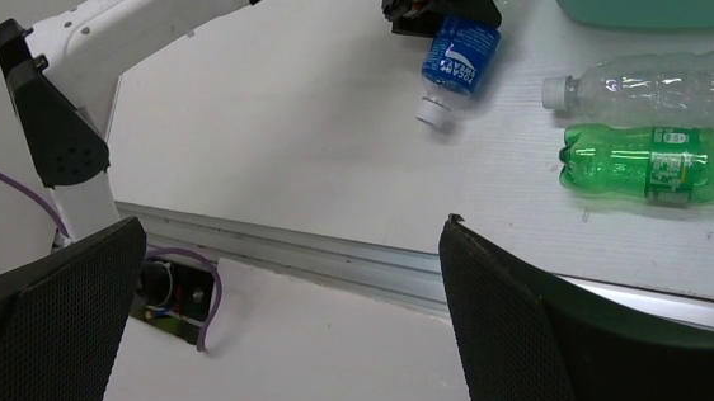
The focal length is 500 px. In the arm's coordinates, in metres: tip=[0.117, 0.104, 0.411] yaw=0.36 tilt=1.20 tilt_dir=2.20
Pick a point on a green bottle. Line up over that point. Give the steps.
Green bottle: pixel (654, 163)
Going straight down, the gripper lands at: (542, 269)
Offset right in the picture ≈ 0.100 m
Offset up in the picture ≈ 0.078 m
Picture right, in the arm's axes = (cos(yaw), sin(yaw)) = (cos(0.36), sin(0.36)) = (0.936, 0.352)
Picture up, in the arm's axes = (-sin(yaw), cos(yaw)) = (-0.352, 0.936)
Move = offset right × picture right + offset up × picture up = 0.100 × (0.936, 0.352) + 0.078 × (-0.352, 0.936) = (0.066, 0.108) m
Goal = tip + move = (0.117, 0.104) + (0.066, 0.108) = (0.183, 0.212) m
Length of the move = √(0.066² + 0.108²) = 0.127 m
Already lined up (within 0.02 m)? 0.127 ≥ 0.02, so no
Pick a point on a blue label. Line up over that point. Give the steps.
Blue label: pixel (465, 45)
Going straight down, the gripper lands at: (542, 269)
Offset right in the picture ≈ -0.041 m
Offset up in the picture ≈ 0.221 m
Picture right, in the arm's axes = (cos(yaw), sin(yaw)) = (cos(0.36), sin(0.36)) = (0.936, 0.352)
Picture up, in the arm's axes = (-sin(yaw), cos(yaw)) = (-0.352, 0.936)
Move = offset right × picture right + offset up × picture up = -0.041 × (0.936, 0.352) + 0.221 × (-0.352, 0.936) = (-0.116, 0.192) m
Goal = tip + move = (0.117, 0.104) + (-0.116, 0.192) = (0.001, 0.296) m
Length of the move = √((-0.116)² + 0.192²) = 0.224 m
Already lined up (within 0.02 m)? 0.224 ≥ 0.02, so no
